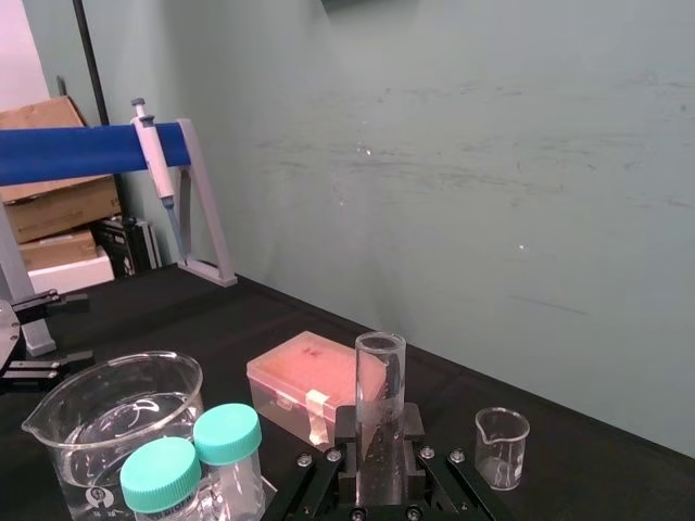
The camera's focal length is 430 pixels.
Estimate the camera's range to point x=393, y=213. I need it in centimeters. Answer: 85.5 cm.
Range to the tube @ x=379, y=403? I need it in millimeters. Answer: 150 mm.
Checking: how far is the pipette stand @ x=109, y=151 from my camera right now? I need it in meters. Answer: 0.608 m.
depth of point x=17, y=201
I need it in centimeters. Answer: 153.8 cm.
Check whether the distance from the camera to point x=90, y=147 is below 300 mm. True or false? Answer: False.
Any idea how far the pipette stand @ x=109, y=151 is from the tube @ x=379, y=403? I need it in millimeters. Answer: 619 mm.
